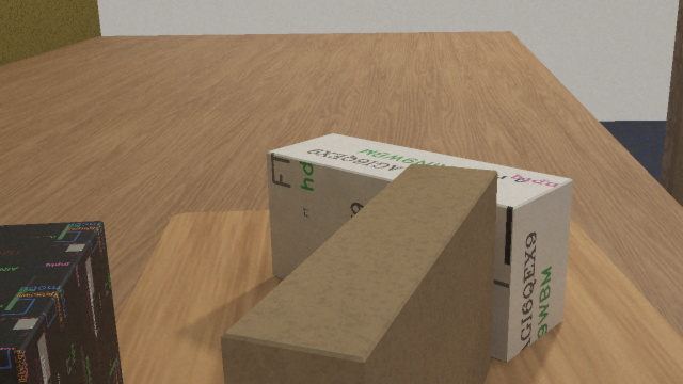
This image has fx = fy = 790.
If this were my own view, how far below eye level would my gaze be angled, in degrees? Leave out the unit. 18
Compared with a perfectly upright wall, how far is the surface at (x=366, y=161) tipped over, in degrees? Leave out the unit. 90
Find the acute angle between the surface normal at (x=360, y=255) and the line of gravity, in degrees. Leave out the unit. 0
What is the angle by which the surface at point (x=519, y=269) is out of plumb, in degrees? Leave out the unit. 0
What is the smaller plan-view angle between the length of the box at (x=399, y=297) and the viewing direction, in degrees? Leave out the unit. 22
